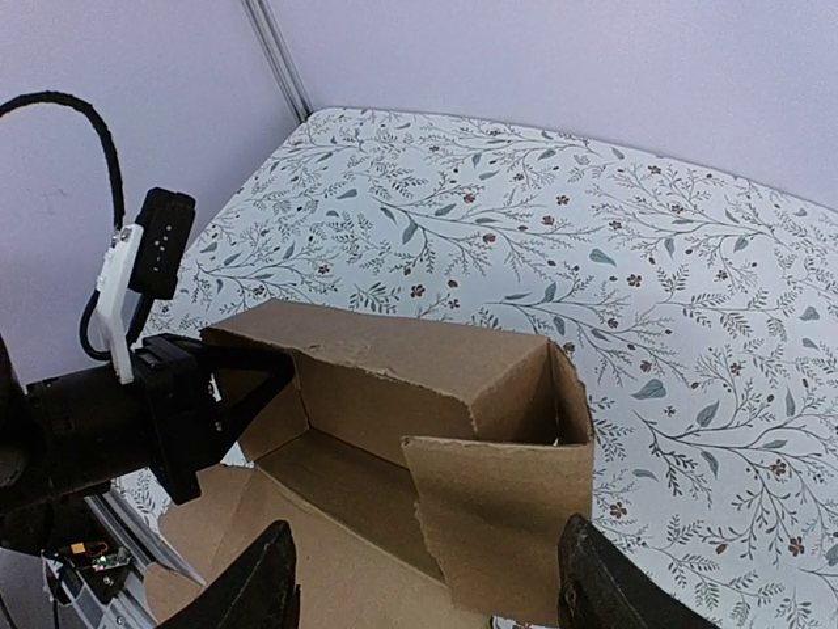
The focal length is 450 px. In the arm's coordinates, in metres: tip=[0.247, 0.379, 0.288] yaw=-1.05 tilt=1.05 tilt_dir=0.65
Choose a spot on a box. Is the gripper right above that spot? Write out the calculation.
Box: at (423, 484)
Spot straight below the gripper: (456, 552)
Error right in the picture ≈ -0.005 m
Error up in the picture ≈ 0.019 m
Picture right, in the arm's axes = (cos(yaw), sin(yaw)) = (cos(-1.05), sin(-1.05)) = (0.498, -0.867)
Picture up, in the arm's axes = (-sin(yaw), cos(yaw)) = (0.867, 0.498)
Move = error right × picture right + error up × picture up = -0.005 × (0.498, -0.867) + 0.019 × (0.867, 0.498) = (0.014, 0.014) m
Goal = tip + move = (0.247, 0.379) + (0.014, 0.014) = (0.261, 0.393) m
Distance to move = √(0.014² + 0.014²) = 0.01980 m
Lined up (within 0.02 m)? 0.01980 < 0.02, so yes
